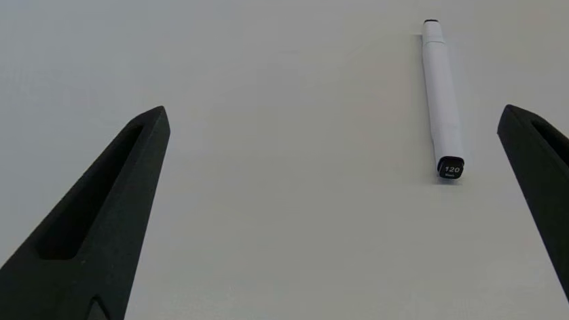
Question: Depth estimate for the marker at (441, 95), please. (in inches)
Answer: 10.7 in.

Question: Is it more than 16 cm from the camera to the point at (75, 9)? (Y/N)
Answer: Y.

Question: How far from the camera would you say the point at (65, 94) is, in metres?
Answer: 0.295 m.

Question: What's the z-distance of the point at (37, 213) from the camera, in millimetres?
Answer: 226 mm.

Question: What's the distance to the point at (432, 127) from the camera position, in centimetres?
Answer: 25.5 cm.

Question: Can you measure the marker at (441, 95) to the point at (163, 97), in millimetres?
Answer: 180 mm.

